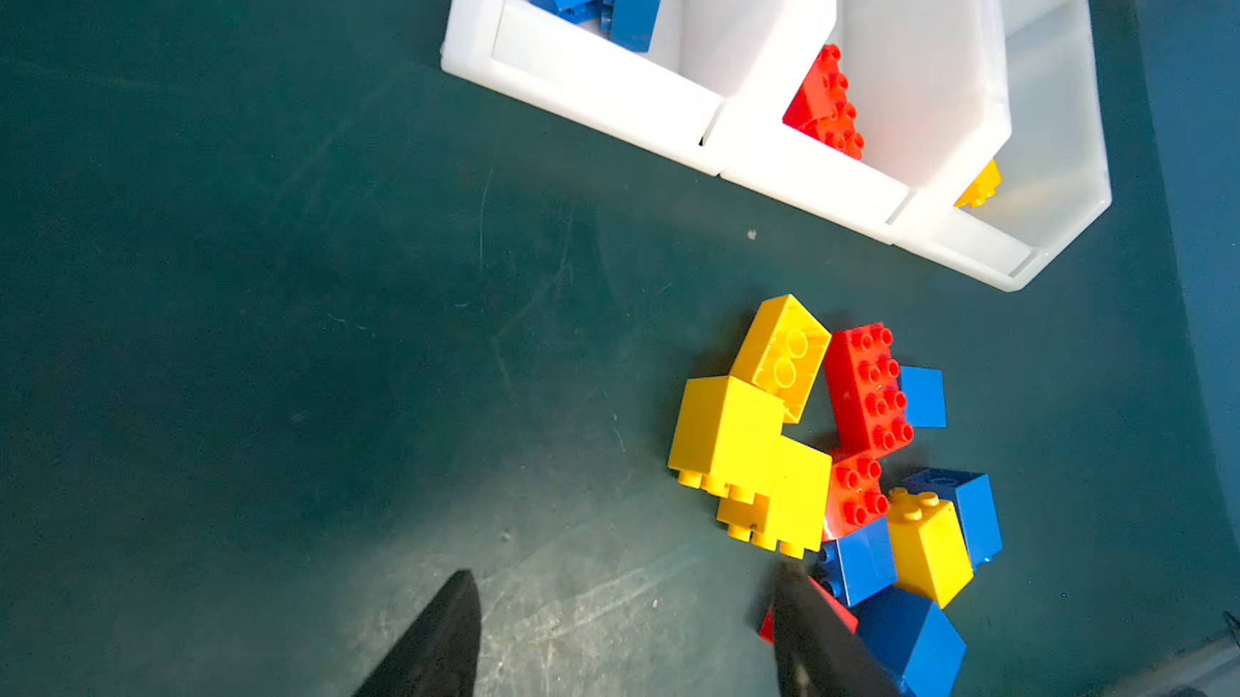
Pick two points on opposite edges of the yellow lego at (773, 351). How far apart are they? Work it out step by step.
True span: about 3.7 cm
Opposite edges: (744, 338), (817, 372)
Span in the image = sqrt((817 - 744)^2 + (372 - 338)^2) = 81 px
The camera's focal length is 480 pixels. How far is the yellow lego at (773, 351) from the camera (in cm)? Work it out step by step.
Depth = focal length * true span / span in the image = 480 * 3.7 / 81 = 21.9 cm
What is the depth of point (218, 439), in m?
0.144
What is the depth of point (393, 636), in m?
0.156
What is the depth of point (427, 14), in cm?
19.0
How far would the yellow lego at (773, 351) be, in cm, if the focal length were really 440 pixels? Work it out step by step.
Depth = focal length * true span / span in the image = 440 * 3.7 / 81 = 20.1 cm
